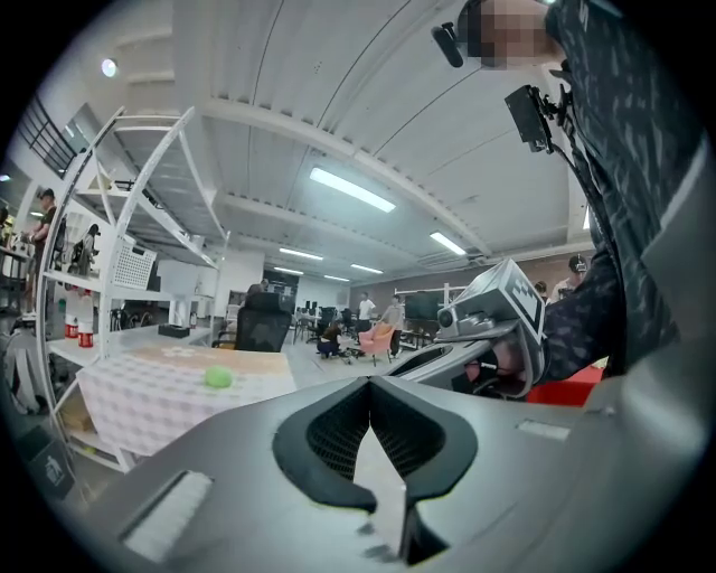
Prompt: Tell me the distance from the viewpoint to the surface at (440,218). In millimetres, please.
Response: 2565 mm

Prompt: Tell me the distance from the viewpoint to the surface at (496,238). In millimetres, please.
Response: 3125 mm

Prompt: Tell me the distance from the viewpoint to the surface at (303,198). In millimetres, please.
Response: 2695 mm

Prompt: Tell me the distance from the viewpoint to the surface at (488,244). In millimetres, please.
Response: 3444 mm

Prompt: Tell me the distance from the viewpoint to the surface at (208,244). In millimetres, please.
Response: 4225 mm

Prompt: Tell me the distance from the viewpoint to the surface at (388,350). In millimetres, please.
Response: 3777 mm

